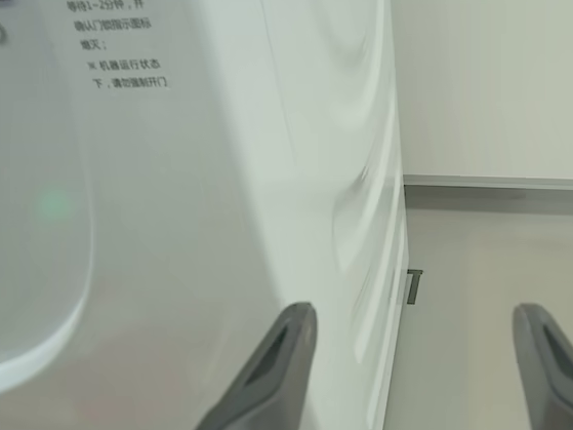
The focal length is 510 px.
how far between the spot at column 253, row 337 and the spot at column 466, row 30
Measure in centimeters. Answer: around 57.7 cm
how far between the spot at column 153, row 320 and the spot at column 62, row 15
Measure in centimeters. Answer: around 14.0 cm
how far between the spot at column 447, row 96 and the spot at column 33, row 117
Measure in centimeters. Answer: around 60.7 cm
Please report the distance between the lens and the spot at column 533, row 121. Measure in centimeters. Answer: around 70.2 cm
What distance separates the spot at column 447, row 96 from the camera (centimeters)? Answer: around 72.6 cm
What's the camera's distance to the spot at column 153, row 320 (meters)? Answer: around 0.265 m
